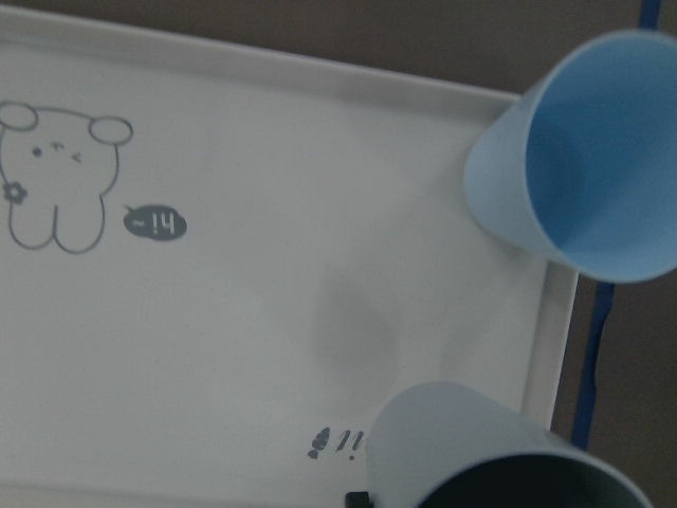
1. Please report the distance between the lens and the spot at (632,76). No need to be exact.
18 cm
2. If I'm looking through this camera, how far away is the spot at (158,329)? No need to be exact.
24 cm
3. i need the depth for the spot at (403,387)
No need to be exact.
25 cm
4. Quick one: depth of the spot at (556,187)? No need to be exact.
24 cm
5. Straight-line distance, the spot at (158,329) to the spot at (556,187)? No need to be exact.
20 cm
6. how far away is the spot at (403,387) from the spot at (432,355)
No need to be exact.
2 cm
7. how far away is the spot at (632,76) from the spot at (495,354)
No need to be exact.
14 cm
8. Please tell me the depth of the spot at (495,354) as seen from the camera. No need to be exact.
25 cm
